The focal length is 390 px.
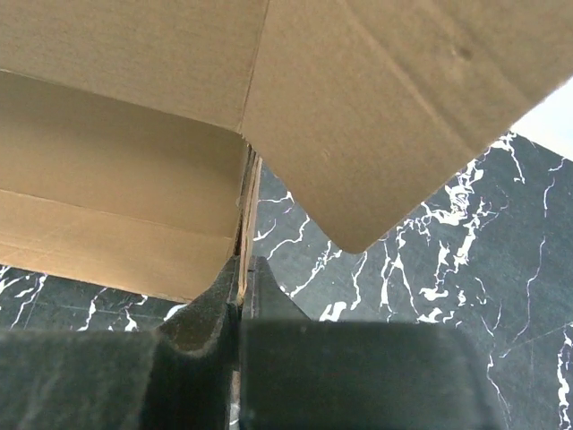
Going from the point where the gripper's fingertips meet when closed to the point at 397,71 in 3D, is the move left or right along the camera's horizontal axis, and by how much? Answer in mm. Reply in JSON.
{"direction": "right", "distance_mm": 36}

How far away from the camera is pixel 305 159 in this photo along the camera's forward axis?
0.324 ft

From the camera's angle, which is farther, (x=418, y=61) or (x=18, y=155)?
(x=18, y=155)

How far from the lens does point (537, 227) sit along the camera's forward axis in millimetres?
369

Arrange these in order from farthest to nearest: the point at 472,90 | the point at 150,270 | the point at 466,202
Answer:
the point at 466,202, the point at 150,270, the point at 472,90

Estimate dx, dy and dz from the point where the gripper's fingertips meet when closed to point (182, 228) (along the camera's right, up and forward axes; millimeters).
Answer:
(-65, 8, 147)

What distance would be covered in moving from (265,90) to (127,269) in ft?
0.74

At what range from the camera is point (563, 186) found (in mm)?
400

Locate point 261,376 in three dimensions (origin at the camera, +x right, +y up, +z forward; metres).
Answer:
(-0.002, -0.013, 0.031)

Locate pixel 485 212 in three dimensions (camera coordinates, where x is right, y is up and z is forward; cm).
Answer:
(18.3, 0.2, 36.7)

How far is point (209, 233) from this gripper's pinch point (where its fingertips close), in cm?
15.5

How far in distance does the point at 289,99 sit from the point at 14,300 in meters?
0.27

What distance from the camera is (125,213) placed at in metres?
0.29

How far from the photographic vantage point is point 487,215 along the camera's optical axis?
14.40 inches

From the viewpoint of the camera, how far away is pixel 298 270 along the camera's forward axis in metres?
0.31

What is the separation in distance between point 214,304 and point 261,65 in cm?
5.9

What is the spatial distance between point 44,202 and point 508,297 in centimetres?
37.7

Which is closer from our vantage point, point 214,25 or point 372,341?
point 372,341

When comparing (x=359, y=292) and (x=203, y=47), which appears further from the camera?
(x=359, y=292)

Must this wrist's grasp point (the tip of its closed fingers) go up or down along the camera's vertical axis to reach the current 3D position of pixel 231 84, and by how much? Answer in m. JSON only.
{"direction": "up", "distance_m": 0.053}

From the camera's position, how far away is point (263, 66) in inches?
3.67

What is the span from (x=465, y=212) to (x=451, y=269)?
0.204 ft

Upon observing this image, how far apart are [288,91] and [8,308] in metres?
0.27

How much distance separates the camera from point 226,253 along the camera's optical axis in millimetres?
297

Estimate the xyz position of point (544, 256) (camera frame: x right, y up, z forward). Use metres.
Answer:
(0.229, -0.037, 0.354)

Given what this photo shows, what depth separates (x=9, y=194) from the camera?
27.9 centimetres

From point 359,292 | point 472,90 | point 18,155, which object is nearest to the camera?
point 472,90
